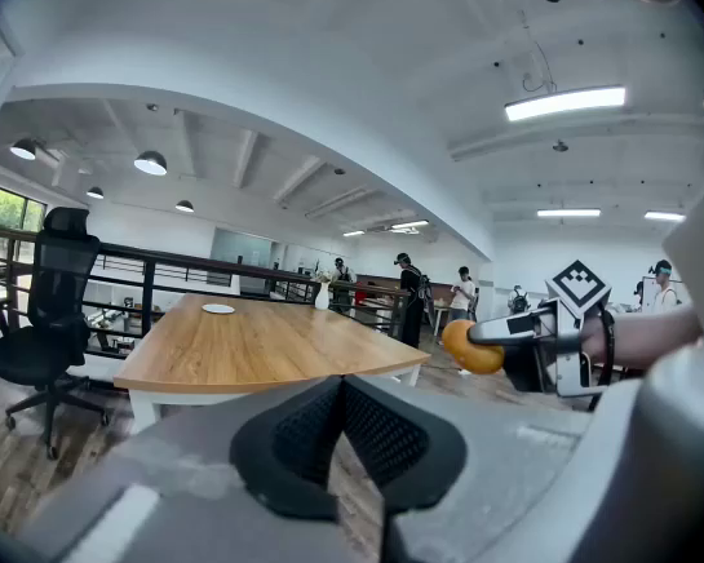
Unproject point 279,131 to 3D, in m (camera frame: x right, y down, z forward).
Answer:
(-0.588, -1.275, 1.313)

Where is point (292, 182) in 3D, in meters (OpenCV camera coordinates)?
(-1.614, -2.748, 4.853)

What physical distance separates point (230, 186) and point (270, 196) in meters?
1.385

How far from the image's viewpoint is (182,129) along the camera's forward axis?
2490mm

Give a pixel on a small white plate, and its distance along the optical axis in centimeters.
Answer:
(217, 309), 81.3 centimeters

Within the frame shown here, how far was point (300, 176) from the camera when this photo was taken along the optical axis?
4.438 metres

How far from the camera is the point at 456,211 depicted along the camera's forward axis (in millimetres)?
3123

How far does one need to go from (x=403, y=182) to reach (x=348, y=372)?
2294mm

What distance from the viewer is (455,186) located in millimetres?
3173

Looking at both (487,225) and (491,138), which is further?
(487,225)

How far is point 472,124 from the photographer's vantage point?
88.41 inches

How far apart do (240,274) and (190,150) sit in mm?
4864

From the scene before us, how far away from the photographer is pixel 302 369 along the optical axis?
50.1 centimetres

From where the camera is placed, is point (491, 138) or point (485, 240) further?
point (485, 240)

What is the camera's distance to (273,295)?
20.305ft

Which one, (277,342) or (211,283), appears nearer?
(277,342)

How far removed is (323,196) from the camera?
18.113ft

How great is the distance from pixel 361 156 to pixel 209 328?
1.962 m
